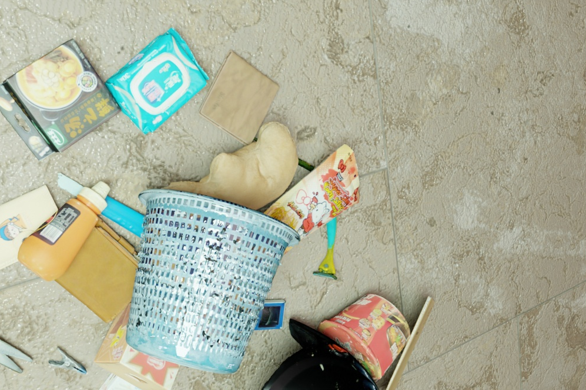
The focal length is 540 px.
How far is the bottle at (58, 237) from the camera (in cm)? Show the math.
Opposite edges: (101, 181), (35, 274)
Actual size across the line of sight ≈ 15.2 cm
Size in pixels = √((101 - 35)² + (274 - 181)²) = 114 px
Depth = focal length × actual size / size in pixels = 540 × 15.2 / 114 = 72.0 cm
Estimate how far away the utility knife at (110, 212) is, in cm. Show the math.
Opposite edges: (58, 177), (143, 227)
Actual size across the line of sight ≈ 14.3 cm
Size in pixels = √((143 - 58)² + (227 - 177)²) = 99 px
Depth = focal length × actual size / size in pixels = 540 × 14.3 / 99 = 78.0 cm
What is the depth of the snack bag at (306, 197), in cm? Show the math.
Opposite edges: (271, 217), (352, 149)
Actual size across the line of sight ≈ 17.2 cm
Size in pixels = √((352 - 271)² + (217 - 149)²) = 106 px
Depth = focal length × actual size / size in pixels = 540 × 17.2 / 106 = 87.6 cm
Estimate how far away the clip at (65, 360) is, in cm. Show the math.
Opposite edges: (48, 360), (86, 372)
Actual size across the line of sight ≈ 5.8 cm
Size in pixels = √((86 - 48)² + (372 - 360)²) = 40 px
Depth = focal length × actual size / size in pixels = 540 × 5.8 / 40 = 78.3 cm
